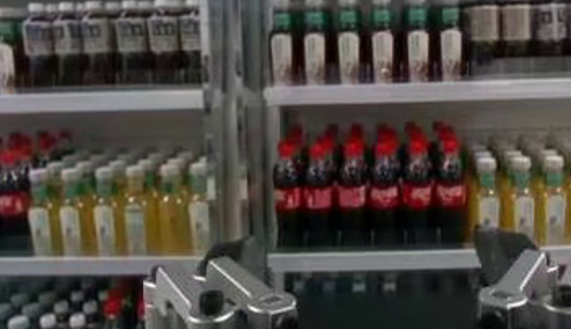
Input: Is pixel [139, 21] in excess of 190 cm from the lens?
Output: no
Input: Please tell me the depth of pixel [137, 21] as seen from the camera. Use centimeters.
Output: 121.0 cm
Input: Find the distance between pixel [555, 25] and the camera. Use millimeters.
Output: 1059 mm
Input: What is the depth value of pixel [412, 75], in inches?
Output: 44.4 in
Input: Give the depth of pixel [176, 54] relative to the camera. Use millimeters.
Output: 1220 mm
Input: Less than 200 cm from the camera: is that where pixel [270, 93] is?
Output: yes
